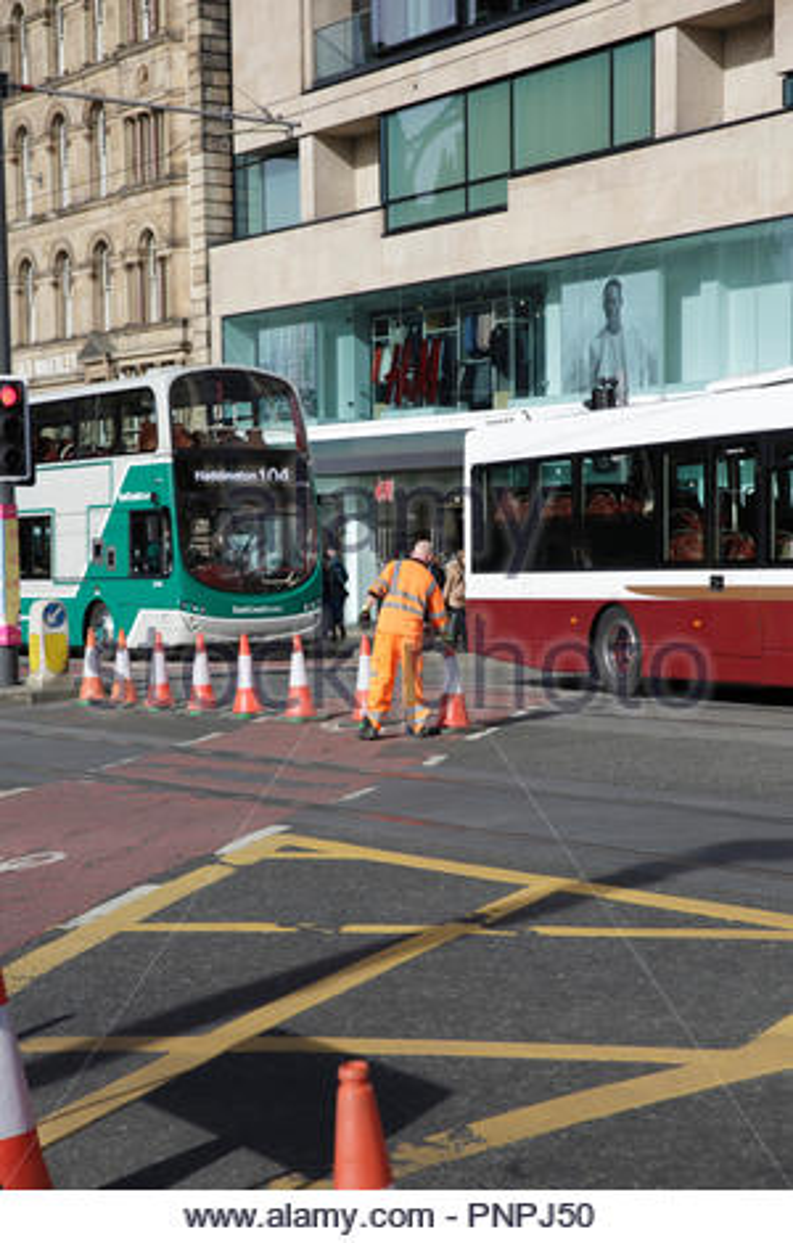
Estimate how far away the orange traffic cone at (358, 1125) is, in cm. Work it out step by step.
Edge pixels: (362, 1060), (361, 1189)
Actual size ≈ 27.6 cm
Apparent size = √((362 − 361)² + (1189 − 1060)²) = 129 px
Focal length ≈ 1560 px
Depth = focal length × actual size ÷ apparent size = 1560 × 27.6 ÷ 129 = 333.8 cm
